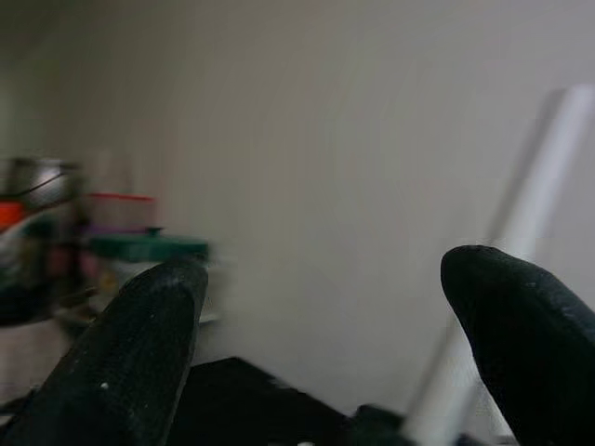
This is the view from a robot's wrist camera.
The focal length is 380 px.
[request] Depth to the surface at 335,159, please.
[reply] Looks like 32.5 in.
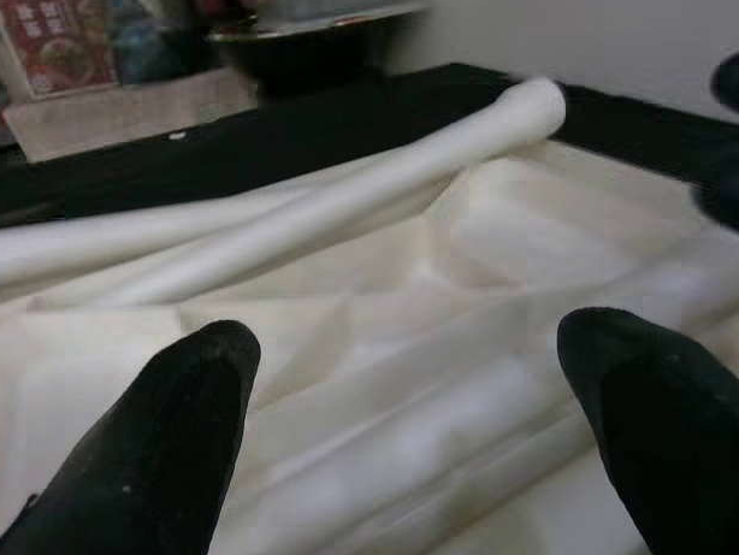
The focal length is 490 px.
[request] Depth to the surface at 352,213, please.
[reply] Looks like 13.3 in.
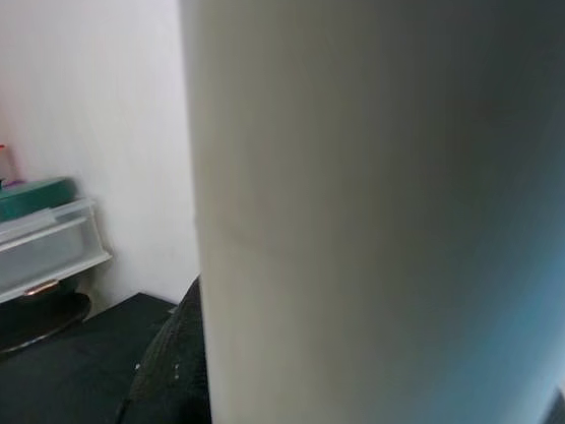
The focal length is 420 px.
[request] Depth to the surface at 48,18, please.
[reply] Looks like 31.3 in.
